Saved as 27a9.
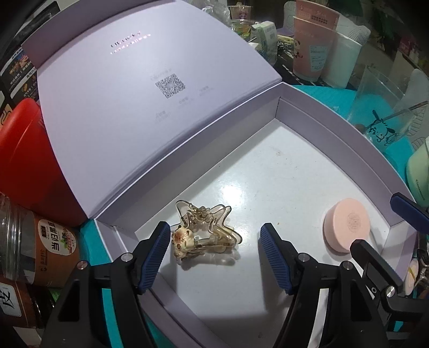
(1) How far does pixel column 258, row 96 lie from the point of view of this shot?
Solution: Maybe 0.135 meters.
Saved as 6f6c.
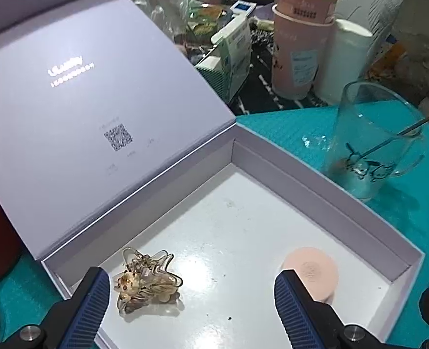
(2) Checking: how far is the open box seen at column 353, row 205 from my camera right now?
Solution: 0.246 meters from the camera.
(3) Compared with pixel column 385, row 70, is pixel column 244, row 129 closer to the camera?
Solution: yes
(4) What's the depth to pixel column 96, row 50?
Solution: Its depth is about 0.258 meters.
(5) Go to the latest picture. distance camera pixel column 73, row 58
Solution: Approximately 0.246 meters.
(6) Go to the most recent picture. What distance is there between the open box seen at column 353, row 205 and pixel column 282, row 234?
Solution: 0.073 meters
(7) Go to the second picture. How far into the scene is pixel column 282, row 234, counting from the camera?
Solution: Approximately 0.278 meters.
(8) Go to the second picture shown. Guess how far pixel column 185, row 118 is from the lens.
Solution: It's 0.274 meters away.
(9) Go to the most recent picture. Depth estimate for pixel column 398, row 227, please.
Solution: Roughly 0.290 meters.
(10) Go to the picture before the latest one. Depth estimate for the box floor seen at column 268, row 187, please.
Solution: The camera is 0.151 meters from the box floor seen at column 268, row 187.
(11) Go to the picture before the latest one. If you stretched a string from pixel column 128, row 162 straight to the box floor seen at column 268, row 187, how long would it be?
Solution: That's roughly 0.122 meters.
